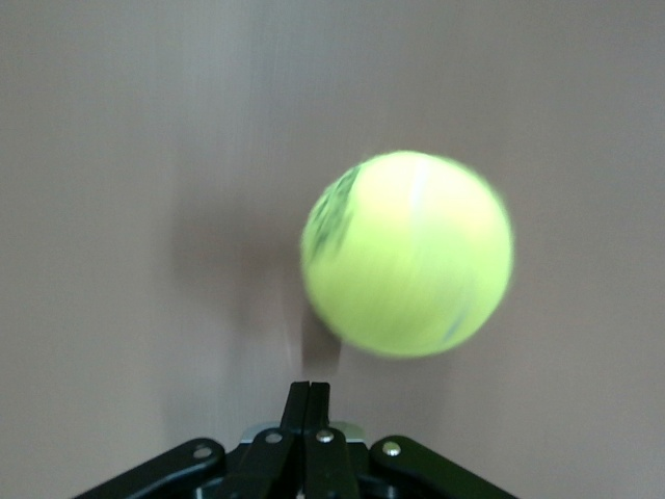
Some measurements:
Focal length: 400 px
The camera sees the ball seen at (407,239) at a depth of 13.4 cm.
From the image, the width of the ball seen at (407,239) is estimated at 7.7 cm.
